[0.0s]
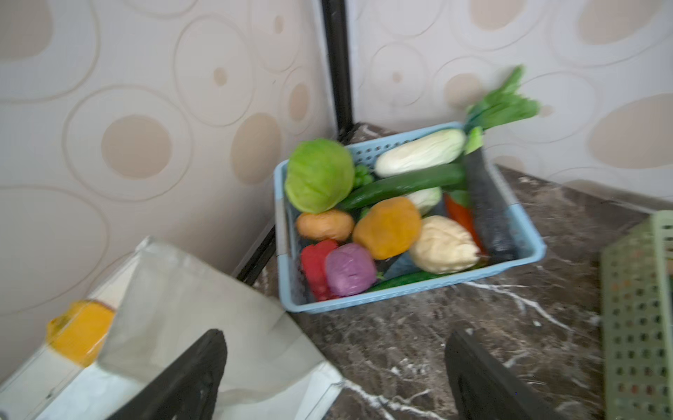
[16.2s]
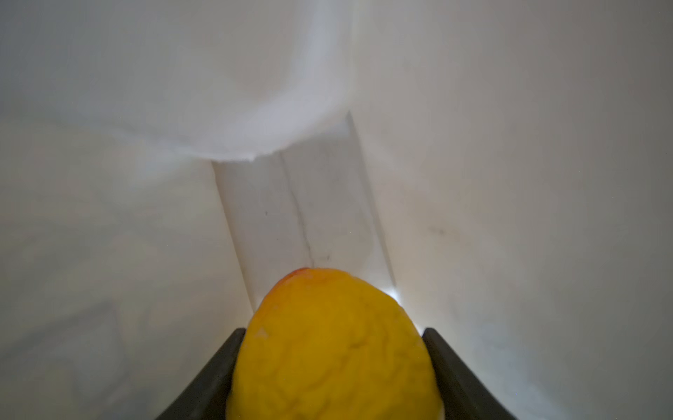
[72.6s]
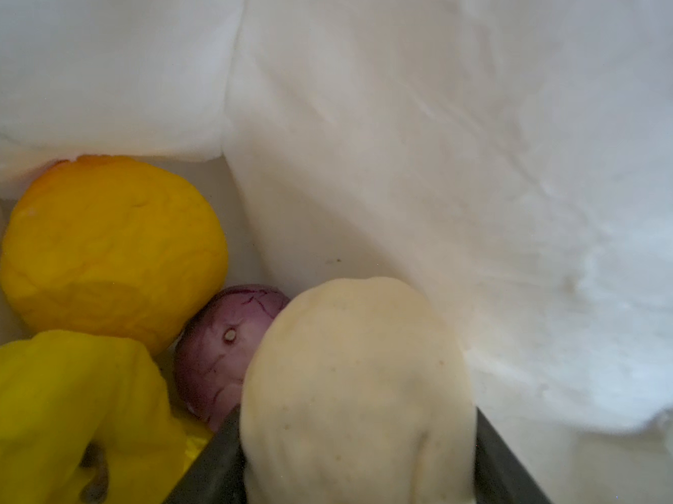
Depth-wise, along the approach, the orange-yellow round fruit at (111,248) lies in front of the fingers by 3.3cm.
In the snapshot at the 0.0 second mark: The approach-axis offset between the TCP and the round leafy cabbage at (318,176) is 20.7cm.
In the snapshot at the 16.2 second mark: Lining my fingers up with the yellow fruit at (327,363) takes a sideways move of 0.1cm to the left.
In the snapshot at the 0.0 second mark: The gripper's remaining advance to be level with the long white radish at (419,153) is 27.3cm.
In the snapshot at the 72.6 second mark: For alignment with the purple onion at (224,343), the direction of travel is left.
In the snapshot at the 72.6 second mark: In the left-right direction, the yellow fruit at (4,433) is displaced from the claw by 7.3cm to the left.
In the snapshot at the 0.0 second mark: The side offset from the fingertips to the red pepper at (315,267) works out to 2.1cm to the left.
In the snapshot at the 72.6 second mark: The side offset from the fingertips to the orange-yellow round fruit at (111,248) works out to 7.6cm to the left.
